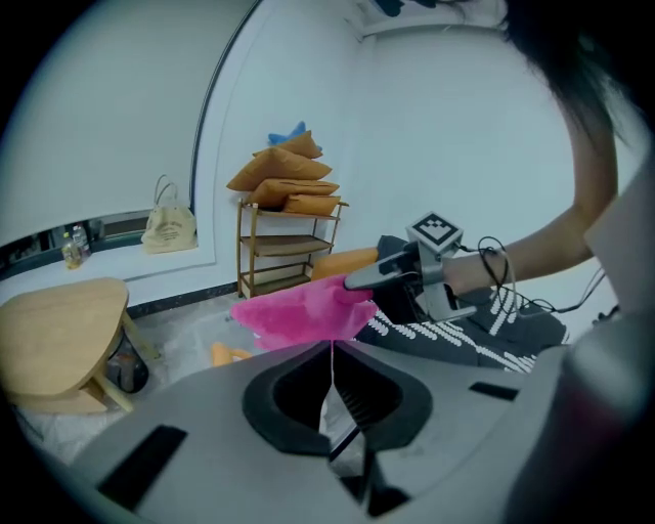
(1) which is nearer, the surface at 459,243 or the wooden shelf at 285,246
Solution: the surface at 459,243
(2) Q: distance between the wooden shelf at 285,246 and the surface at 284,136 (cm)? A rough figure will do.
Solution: 73 centimeters
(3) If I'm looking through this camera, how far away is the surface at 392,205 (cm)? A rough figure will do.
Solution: 105 centimeters
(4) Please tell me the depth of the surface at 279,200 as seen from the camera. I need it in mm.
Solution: 803 millimeters
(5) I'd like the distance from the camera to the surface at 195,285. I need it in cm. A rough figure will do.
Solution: 83 centimeters
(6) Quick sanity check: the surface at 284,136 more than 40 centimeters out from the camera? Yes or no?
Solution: yes
